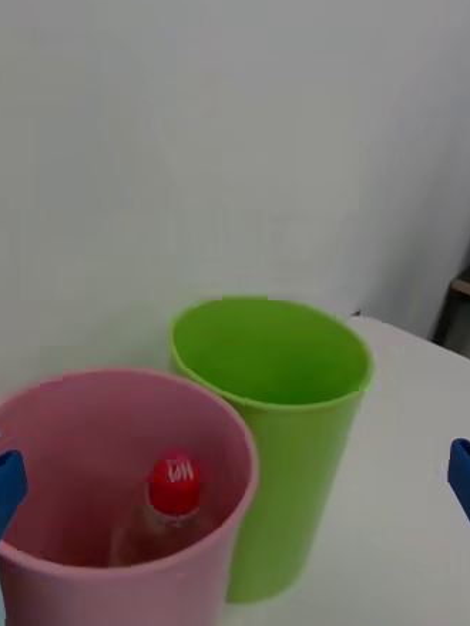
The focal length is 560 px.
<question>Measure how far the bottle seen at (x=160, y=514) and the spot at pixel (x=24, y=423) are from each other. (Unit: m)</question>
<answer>roughly 0.108 m</answer>
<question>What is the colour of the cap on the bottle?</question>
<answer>The cap on the bottle is red.</answer>
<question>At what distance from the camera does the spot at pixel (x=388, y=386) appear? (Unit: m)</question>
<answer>roughly 0.816 m</answer>
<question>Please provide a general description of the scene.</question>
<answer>A pink container and a green container stand close together on a pale surface in front of a plain, light wall. A bottle with a red cap is inside the pink container, while parts of the blue gripper are visible at the left and right edges of the view.</answer>
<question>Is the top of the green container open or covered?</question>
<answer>The top of the green container is open.</answer>
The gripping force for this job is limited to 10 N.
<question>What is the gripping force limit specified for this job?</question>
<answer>The gripping force limit specified for this job is 10 N.</answer>
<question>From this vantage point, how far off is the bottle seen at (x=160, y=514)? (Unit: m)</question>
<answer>roughly 0.326 m</answer>
